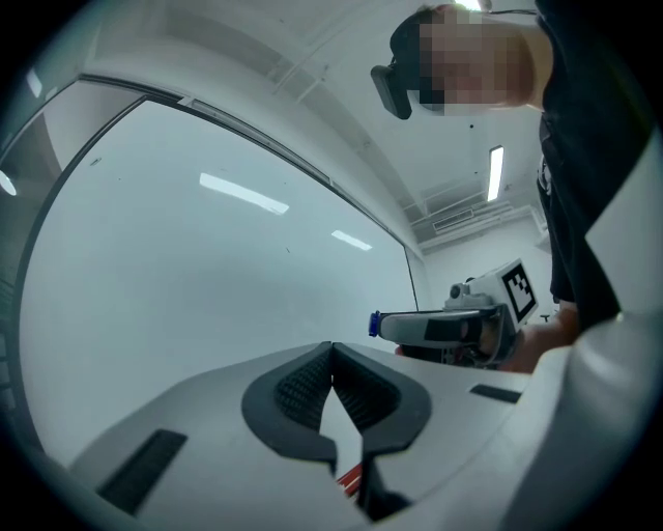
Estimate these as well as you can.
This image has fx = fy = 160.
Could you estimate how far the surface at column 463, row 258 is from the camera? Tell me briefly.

Measured from the camera, the surface at column 463, row 258 is 313.0cm away.

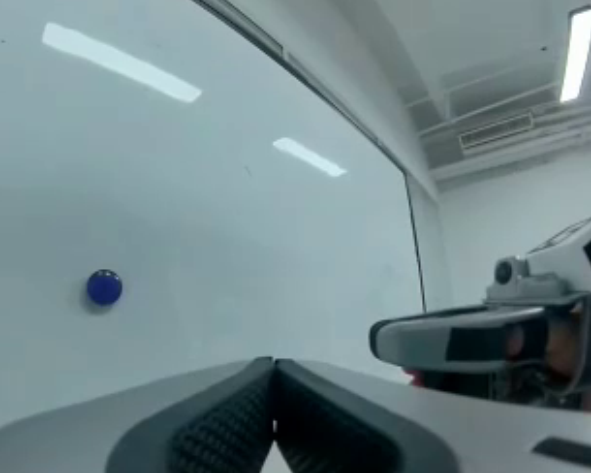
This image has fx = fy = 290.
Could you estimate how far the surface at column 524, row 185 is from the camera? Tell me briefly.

Measured from the camera, the surface at column 524, row 185 is 345.3cm away.

